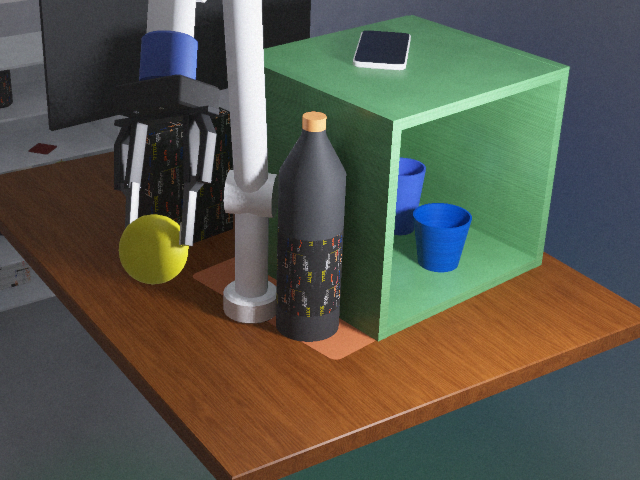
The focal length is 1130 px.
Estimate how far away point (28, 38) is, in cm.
313.2
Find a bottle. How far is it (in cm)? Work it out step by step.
Pixel: (310, 235)
Edge pixels: (308, 341), (313, 112)
Size in pixels = sqrt((313 - 308)^2 + (341 - 112)^2) = 229 px
Actual size ≈ 31.7 cm
Distance from the camera = focal length * actual size / size in pixels = 1130 * 31.7 / 229 = 156.4 cm
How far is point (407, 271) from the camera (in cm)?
169.8
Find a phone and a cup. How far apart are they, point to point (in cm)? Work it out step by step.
Phone: pixel (382, 50), depth ≈ 162.7 cm
Cup: pixel (437, 241), depth ≈ 166.6 cm
Gap across the image ≈ 28.6 cm
Depth gap = 166.6 - 162.7 = 3.9 cm
Distance = sqrt(gap across the image^2 + depth gap^2) = sqrt(28.6^2 + 3.9^2) = 28.9 cm
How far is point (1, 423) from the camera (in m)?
2.739
